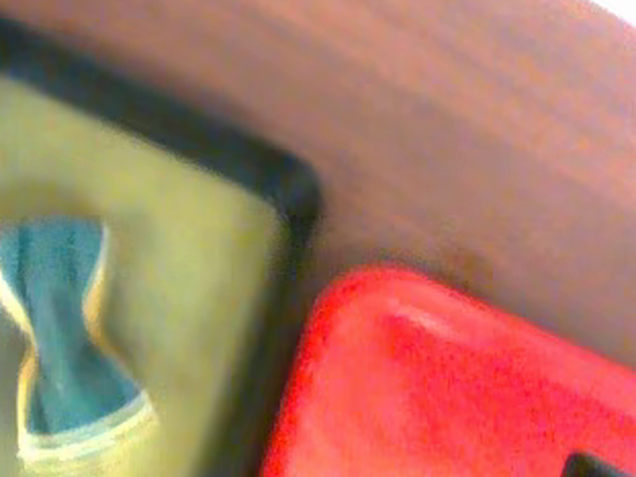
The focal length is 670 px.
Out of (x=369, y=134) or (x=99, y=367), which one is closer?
(x=99, y=367)

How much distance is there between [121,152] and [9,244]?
7.7 cm

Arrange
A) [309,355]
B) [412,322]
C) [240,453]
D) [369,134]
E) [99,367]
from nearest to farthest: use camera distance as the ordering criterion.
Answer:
[99,367] → [240,453] → [309,355] → [412,322] → [369,134]

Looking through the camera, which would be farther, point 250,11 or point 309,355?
point 250,11

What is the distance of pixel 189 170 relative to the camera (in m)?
0.323

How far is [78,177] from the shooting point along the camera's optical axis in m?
0.301

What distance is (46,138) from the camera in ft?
0.986

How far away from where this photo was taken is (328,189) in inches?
14.05

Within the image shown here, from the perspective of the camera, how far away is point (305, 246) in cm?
31.0

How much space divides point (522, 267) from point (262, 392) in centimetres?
17.3

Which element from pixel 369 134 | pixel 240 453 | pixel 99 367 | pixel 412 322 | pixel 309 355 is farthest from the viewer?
pixel 369 134

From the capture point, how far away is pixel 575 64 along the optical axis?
1.498 ft

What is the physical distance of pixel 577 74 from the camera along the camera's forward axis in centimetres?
45.4

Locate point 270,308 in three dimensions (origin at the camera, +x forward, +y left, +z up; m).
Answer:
(0.310, 0.023, -0.033)

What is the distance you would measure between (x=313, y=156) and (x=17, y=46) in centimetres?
15.7

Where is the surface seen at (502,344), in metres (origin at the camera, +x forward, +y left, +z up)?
(0.356, -0.094, -0.055)

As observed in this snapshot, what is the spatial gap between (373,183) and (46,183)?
17.1 cm

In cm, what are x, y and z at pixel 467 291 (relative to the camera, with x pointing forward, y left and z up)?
(36.9, -7.9, -2.9)

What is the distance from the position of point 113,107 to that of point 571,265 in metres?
0.270

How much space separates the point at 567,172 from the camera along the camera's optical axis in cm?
42.4

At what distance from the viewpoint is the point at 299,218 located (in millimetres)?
325

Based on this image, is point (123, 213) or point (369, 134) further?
point (369, 134)

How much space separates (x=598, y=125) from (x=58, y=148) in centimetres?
33.2
